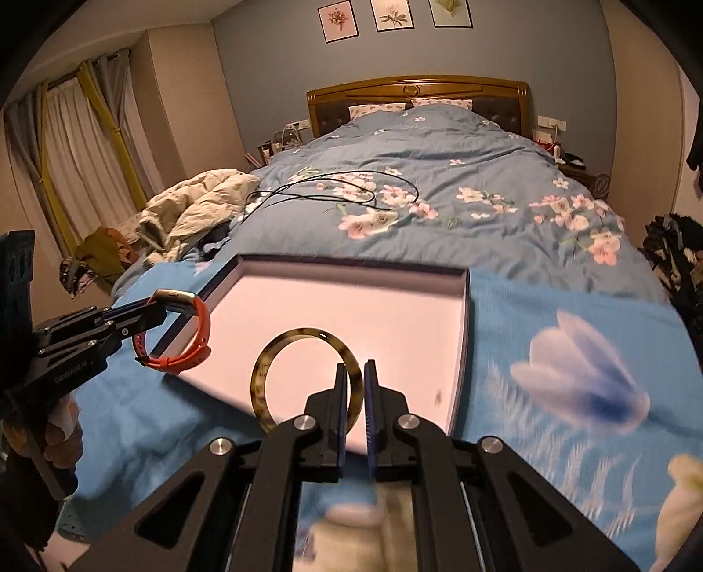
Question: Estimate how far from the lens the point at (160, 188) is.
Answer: 198.8 cm

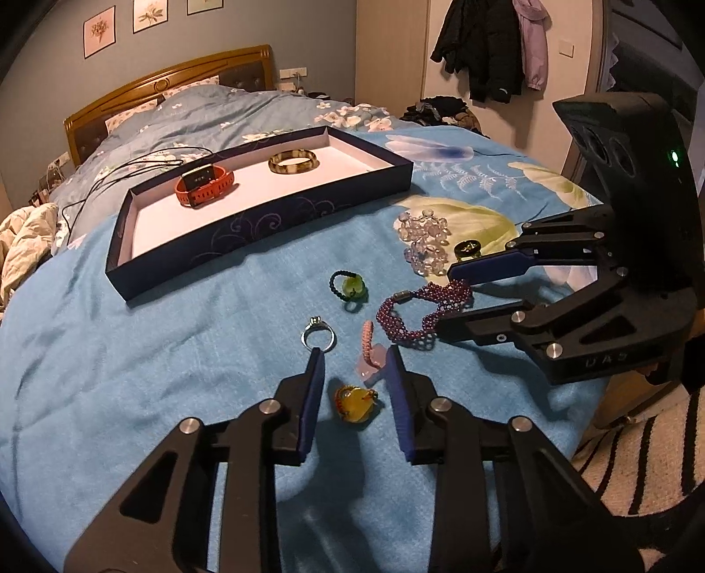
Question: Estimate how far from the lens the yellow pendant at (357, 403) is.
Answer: 11.7 cm

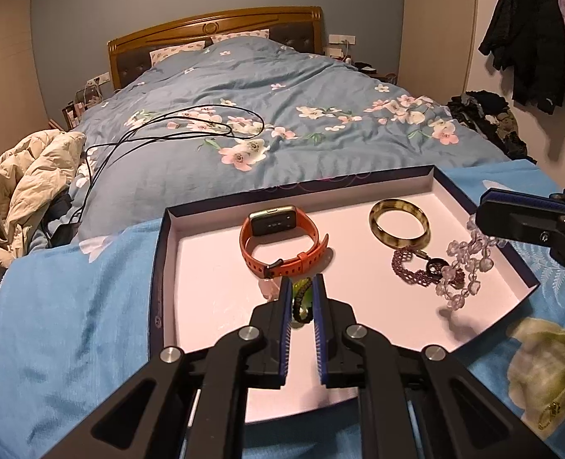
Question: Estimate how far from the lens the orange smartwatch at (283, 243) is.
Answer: 22.8 cm

